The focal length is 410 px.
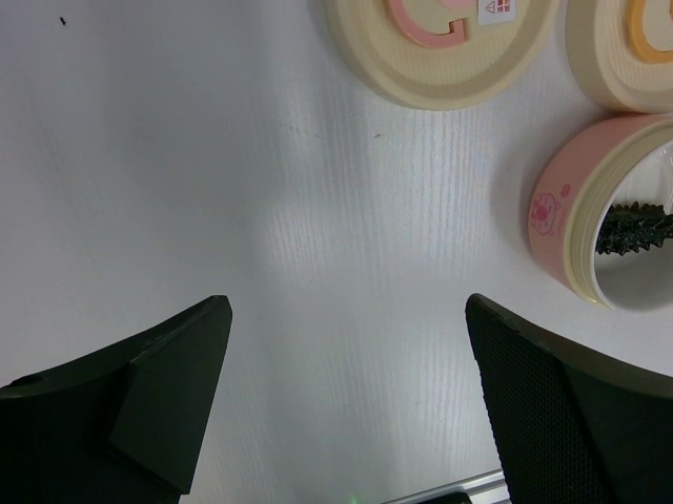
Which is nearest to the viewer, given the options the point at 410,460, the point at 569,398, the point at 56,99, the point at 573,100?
the point at 569,398

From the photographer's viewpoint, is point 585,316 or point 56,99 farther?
point 585,316

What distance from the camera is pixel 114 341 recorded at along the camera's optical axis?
9.20 inches

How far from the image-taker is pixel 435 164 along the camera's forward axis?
0.237 meters

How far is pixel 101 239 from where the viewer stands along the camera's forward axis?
211mm

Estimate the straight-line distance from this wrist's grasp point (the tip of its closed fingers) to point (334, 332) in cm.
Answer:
12.1

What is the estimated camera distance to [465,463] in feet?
1.142

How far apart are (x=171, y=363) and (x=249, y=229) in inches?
5.16

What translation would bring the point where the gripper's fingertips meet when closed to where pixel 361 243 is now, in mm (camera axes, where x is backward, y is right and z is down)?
(-96, 11, -25)

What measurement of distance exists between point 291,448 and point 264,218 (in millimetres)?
176

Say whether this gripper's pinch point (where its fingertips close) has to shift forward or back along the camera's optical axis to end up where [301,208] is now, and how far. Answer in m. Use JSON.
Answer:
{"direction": "forward", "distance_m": 0.079}

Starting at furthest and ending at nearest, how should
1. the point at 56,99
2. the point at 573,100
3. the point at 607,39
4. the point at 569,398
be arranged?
the point at 573,100, the point at 607,39, the point at 56,99, the point at 569,398

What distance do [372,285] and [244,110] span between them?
4.96 inches

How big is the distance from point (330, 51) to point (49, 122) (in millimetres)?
135

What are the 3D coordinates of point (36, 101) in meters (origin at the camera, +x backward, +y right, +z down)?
(-0.181, -0.137, -0.068)

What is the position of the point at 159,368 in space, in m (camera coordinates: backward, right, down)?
(-0.096, -0.043, 0.027)

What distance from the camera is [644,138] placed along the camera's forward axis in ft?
0.693

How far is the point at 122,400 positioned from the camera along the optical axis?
8.1cm

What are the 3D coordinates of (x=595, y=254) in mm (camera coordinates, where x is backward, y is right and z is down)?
(-280, 175, 1)

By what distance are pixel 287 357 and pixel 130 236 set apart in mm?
119

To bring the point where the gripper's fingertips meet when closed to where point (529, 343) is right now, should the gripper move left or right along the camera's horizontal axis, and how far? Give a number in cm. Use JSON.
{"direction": "right", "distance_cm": 4.4}

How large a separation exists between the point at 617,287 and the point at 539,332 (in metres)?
0.204

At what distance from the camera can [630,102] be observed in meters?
0.234

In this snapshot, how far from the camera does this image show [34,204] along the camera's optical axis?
197 millimetres

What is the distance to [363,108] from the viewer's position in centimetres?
21.5

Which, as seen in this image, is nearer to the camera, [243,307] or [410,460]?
[243,307]

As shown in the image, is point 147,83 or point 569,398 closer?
point 569,398
